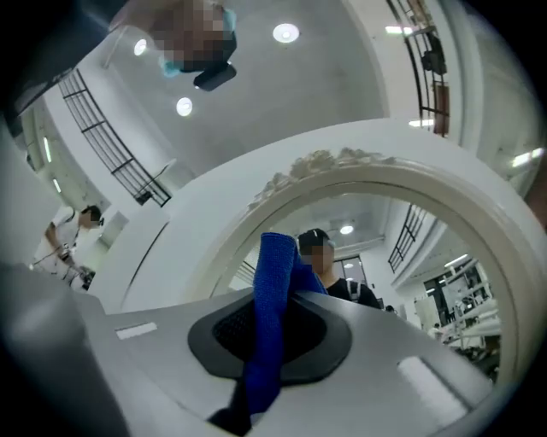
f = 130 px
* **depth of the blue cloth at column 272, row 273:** 0.086 m
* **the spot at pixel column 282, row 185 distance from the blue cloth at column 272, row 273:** 0.225 m
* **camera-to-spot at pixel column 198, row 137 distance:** 3.064 m
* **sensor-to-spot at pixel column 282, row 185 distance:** 0.278 m
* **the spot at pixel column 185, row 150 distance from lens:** 3.237 m
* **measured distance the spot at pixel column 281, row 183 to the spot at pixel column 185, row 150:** 4.534 m
